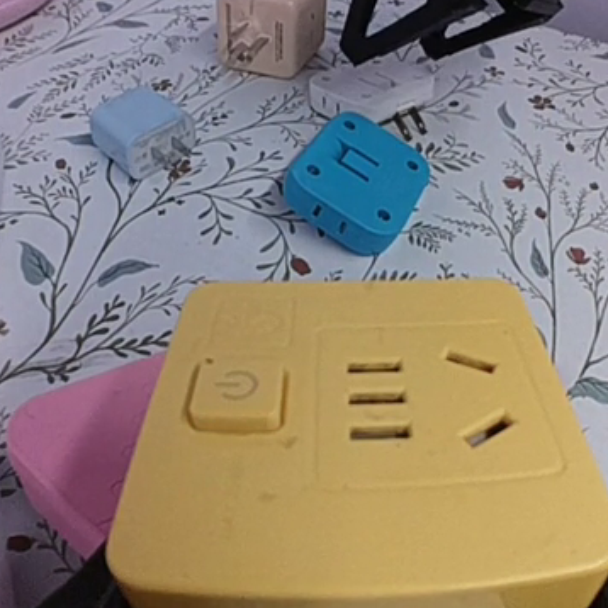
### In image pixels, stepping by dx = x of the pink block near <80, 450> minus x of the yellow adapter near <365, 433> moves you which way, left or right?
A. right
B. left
B

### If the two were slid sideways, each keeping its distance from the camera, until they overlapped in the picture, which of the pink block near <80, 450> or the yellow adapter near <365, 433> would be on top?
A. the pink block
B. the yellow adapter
B

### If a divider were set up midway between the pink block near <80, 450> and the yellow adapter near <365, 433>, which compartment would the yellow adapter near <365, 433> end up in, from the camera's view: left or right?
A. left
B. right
B

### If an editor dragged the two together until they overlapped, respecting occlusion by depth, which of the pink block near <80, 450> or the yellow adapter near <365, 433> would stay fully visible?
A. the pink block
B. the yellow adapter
B

